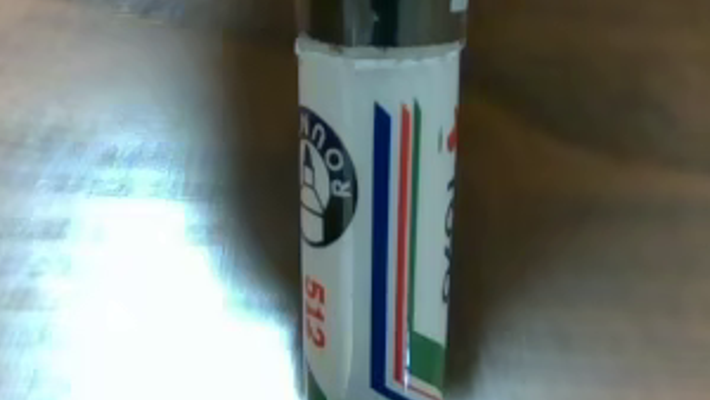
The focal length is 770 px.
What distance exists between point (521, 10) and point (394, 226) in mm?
32

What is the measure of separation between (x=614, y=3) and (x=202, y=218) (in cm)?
5.5

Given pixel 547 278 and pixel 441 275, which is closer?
pixel 441 275

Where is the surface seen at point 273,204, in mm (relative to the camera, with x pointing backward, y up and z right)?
(-95, -1, -10)

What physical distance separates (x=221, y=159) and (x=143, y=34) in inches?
0.66

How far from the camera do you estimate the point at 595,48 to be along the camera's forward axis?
87 millimetres

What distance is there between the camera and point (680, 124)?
90 millimetres

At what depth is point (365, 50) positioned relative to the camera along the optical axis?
65 millimetres

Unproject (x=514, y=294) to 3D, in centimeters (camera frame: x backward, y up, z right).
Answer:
(-9.9, -1.2, 2.1)

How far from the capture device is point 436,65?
0.07m

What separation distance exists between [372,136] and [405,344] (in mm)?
20

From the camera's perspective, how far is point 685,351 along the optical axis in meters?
0.10

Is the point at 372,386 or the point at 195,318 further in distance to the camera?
the point at 195,318

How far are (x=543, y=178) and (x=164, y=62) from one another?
0.05m

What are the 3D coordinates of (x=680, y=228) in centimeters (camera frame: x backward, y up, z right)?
(-9.5, -0.4, 4.1)

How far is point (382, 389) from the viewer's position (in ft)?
0.24

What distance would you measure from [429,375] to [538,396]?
3.6cm

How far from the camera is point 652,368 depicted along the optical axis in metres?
0.10

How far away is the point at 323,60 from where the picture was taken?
0.218 ft

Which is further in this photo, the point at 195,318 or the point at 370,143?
the point at 195,318

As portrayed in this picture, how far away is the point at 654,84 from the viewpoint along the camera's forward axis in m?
0.09
